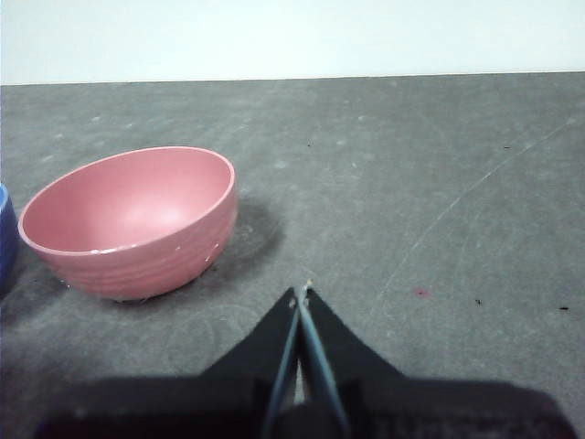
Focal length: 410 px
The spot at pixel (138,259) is 6 cm above the table.
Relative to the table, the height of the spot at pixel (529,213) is 0 cm.
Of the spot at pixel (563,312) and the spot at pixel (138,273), the spot at pixel (563,312) is lower.
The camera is 21 cm above the table.
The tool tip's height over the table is 12 cm.
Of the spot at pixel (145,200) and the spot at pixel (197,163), the spot at pixel (197,163) is higher.
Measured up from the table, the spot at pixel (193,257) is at 5 cm.
